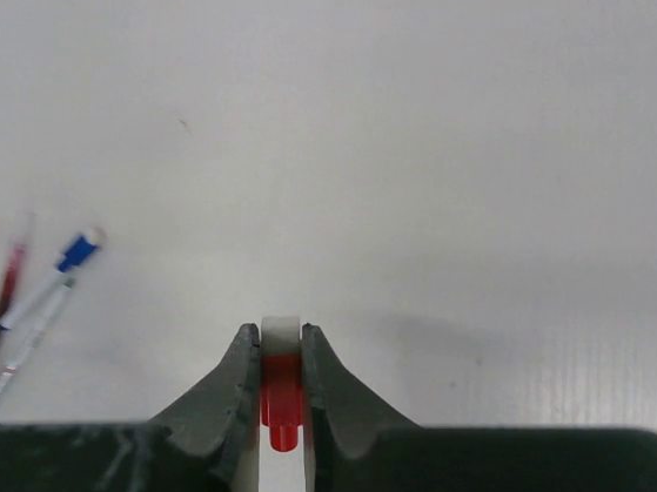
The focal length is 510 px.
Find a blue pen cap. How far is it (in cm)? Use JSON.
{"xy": [88, 242], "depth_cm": 35.6}
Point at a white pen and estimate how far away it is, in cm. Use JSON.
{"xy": [54, 307], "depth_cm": 37.5}
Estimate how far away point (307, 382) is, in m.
0.102
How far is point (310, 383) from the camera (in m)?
0.099
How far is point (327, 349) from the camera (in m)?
0.121
